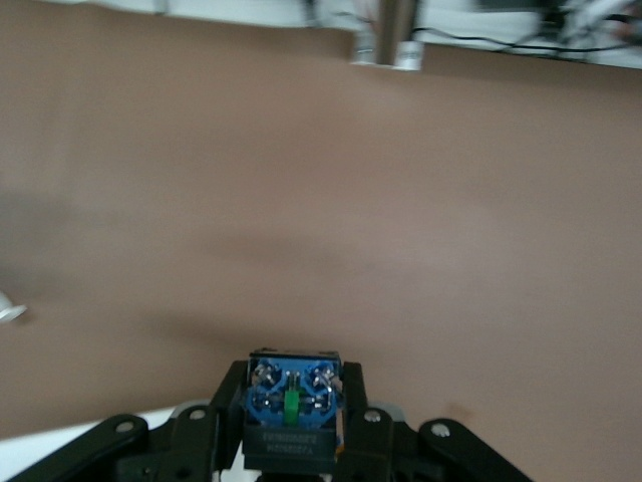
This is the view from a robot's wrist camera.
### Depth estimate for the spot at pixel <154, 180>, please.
Roughly 52.5 cm from the viewpoint.

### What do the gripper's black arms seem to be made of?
They seem to be made of black plastic or painted metal.

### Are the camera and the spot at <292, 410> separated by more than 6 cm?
Yep.

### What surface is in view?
A plain tan-brown tabletop or mat

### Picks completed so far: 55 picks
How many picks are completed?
55 picks

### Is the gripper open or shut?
Open, with arms spread apart

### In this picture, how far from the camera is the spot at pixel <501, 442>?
Around 44.3 cm.

